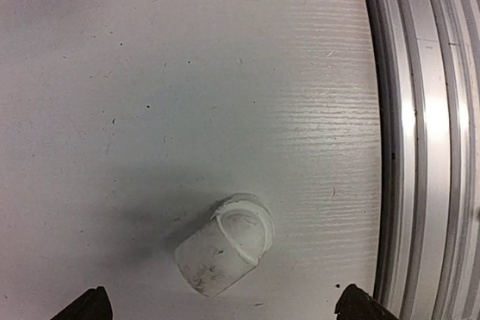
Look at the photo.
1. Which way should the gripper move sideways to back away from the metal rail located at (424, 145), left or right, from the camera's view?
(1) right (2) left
2
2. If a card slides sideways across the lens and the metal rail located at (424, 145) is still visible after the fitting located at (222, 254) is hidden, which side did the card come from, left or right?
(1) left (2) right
1
